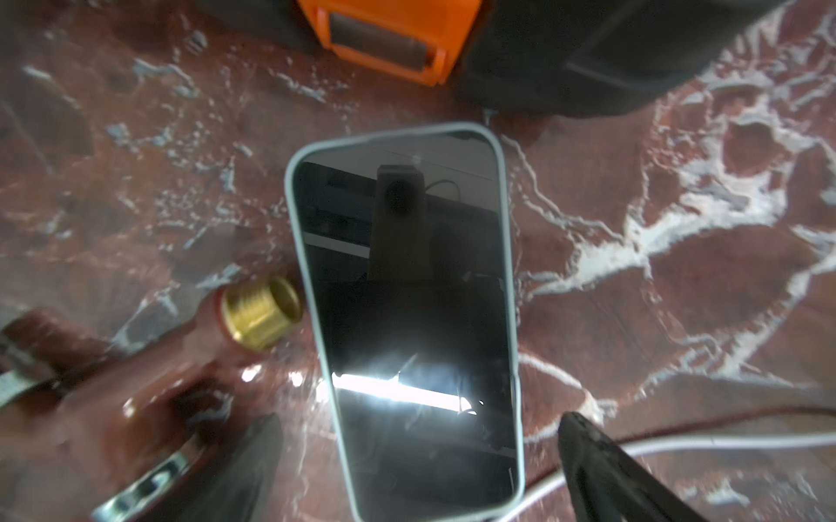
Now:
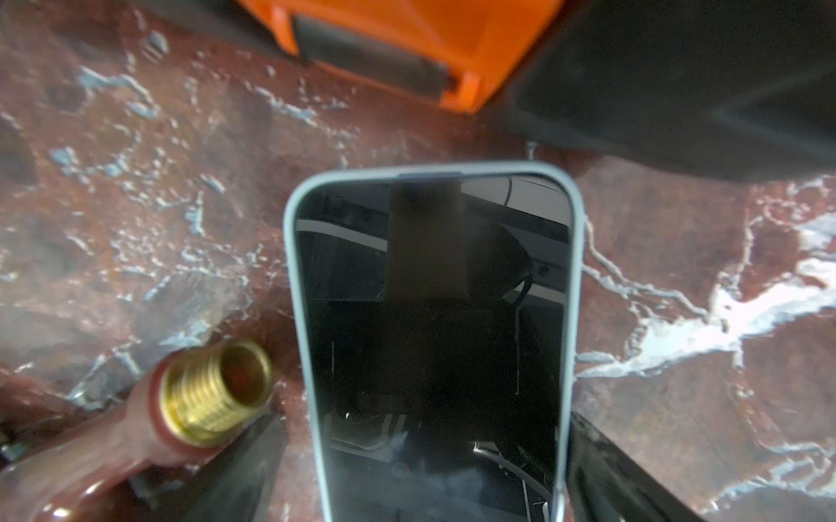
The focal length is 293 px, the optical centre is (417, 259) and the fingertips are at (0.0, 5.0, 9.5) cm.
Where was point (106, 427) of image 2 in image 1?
[175, 340]
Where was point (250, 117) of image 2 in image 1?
[273, 96]
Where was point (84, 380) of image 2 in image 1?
[128, 323]
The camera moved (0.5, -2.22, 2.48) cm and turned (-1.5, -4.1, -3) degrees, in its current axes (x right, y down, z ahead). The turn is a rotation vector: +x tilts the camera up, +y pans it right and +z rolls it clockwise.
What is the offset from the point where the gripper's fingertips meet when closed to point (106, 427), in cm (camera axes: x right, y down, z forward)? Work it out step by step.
Match in image 1: (175, 340)
Lens distortion: small
With the camera's turn undone = (175, 340) rotated by (1.5, 4.1, 3) degrees = (206, 316)
Parallax in y = 316 - 427 = -111 px
Pixels from centre = 316 - 259 = 57 px
Depth = (focal length * move down - pixels from centre * move ahead) / parallax = (293 * (-2.22) - 57 * 2.48) / (-111) = (-650.46 - 141.36) / (-111) = -791.82 / (-111) = 7.1 cm
Right of the camera: about -7.6 cm
Down from the camera: about 3.9 cm
From the fingertips = (right, down, depth) - fingertips = (-7.6, 3.9, 7.1) - (0.0, 5.0, 9.5) = (-7.6, -1.1, -2.4) cm
If I closed now, would that point be between the fingertips? no
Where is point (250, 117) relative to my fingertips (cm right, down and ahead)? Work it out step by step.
Match in image 1: (273, 96)
Lens distortion: small
With the camera's turn undone = (273, 96) rotated by (1.5, 4.1, 3) degrees = (305, 84)
Parallax in x = 305 - 250 = 55 px
Pixels from centre = 305 - 417 = -112 px
Depth = (focal length * move right - pixels from centre * move ahead) / parallax = (293 * 0.5 - (-112) * 2.48) / 55 = (146.5 - (-277.76)) / 55 = 424.26 / 55 = 7.7 cm
Right of the camera: about -4.4 cm
Down from the camera: about -3.5 cm
From the fingertips = (right, down, depth) - fingertips = (-4.4, -3.5, 7.7) - (0.0, 5.0, 9.5) = (-4.4, -8.5, -1.8) cm
If I closed now, would that point be between the fingertips? no
